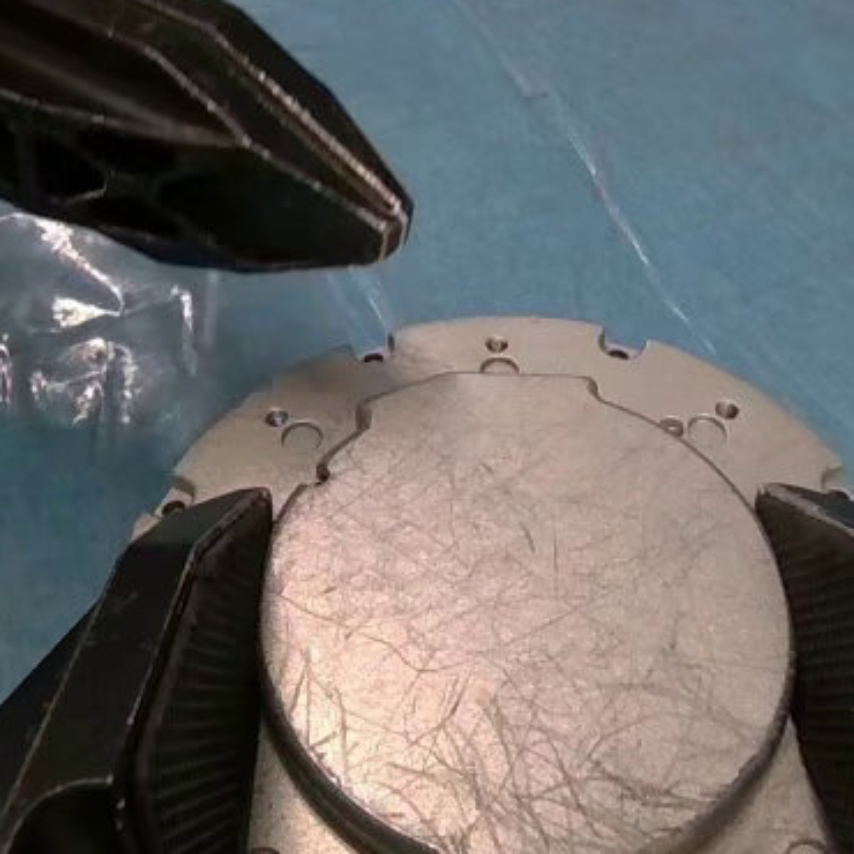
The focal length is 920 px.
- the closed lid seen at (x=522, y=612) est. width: 2 inches
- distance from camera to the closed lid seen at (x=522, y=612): 4 inches
